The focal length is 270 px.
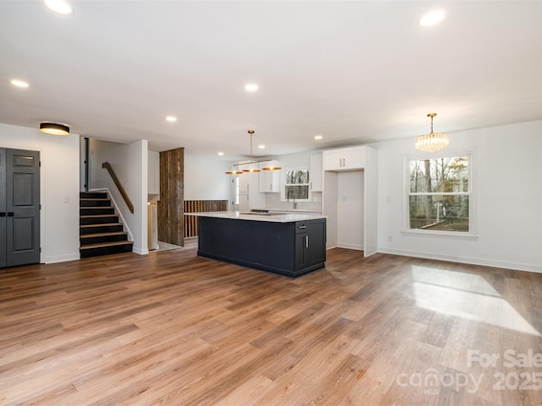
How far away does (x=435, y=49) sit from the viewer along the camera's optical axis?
2.45m

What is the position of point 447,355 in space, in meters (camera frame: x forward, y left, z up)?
(2.29, -1.45, -1.26)

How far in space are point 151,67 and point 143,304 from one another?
2.69 meters

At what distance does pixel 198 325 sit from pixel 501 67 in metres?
4.01

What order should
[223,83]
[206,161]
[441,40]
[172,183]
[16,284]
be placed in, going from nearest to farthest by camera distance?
[441,40], [223,83], [16,284], [172,183], [206,161]

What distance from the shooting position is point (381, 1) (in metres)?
1.85

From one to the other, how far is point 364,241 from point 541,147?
3.38 meters

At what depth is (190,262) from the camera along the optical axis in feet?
17.6

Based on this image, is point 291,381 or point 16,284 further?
point 16,284

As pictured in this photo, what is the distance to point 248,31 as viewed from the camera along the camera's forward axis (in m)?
2.12

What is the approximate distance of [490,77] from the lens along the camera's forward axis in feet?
9.94

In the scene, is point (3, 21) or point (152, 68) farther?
point (152, 68)

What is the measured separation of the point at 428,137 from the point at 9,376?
5.44 meters

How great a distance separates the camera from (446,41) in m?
2.33

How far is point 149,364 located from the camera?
2055mm

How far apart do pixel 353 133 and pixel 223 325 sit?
14.7ft

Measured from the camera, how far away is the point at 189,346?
2328 millimetres

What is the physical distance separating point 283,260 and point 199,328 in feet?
6.91

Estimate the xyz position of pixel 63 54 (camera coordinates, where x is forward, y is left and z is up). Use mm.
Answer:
(2382, 1902, 1366)

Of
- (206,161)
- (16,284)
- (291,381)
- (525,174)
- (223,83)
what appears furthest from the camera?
(206,161)

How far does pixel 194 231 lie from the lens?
8734 mm

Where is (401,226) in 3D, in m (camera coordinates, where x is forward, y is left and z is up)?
(6.19, -2.91, -0.53)

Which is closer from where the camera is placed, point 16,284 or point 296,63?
point 296,63
